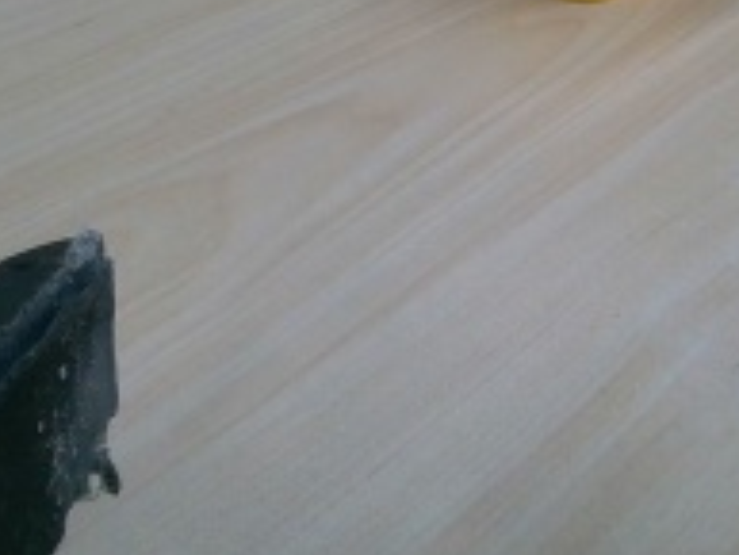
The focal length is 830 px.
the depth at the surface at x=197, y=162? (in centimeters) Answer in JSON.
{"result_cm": 24}

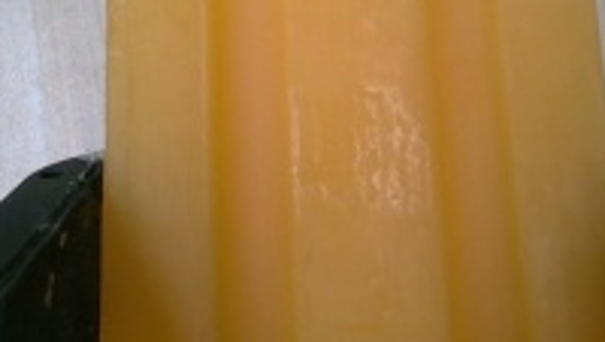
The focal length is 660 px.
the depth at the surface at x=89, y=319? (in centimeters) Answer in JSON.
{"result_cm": 8}

